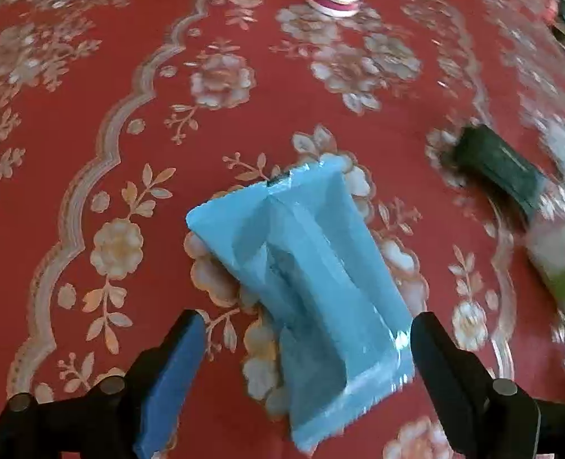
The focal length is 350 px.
I need to know which of the light blue wrapper at <307, 282> and the red flowered tablecloth at <48, 180> is farther from the camera.
Answer:
The more distant is the red flowered tablecloth.
Depth difference? the spot at <262, 102> vs. the spot at <84, 356>.
Answer:
By about 7.2 cm.
Identify whichever of the spot at <82, 25> and the spot at <61, 284> lies farther from the camera.
Answer:
Looks like the spot at <82, 25>.
What's the length of the vector from the red flowered tablecloth at <48, 180> to the light blue wrapper at <307, 282>?
Answer:
Estimated: 15.1 cm.
From the camera's point of view, which is nearer: the spot at <477, 353> or the spot at <300, 346>?
Answer:
The spot at <300, 346>, I think.
